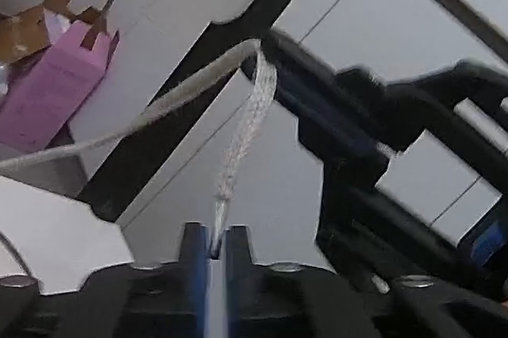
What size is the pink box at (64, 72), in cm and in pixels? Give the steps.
Real span ≈ 30.3 cm
Opposite edges: (5, 143), (103, 27)
Span in pixels = √((103 - 5)² + (143 - 27)²) = 152 px
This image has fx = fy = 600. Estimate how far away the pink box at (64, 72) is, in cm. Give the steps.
Distance from the camera = focal length · real span / span in pixels = 600 · 30.3 / 152 = 119.6 cm
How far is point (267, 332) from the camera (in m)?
0.094
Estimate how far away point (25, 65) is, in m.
1.090
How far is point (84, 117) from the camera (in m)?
1.170
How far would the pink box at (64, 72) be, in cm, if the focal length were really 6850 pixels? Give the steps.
Distance from the camera = focal length · real span / span in pixels = 6850 · 30.3 / 152 = 1365.5 cm
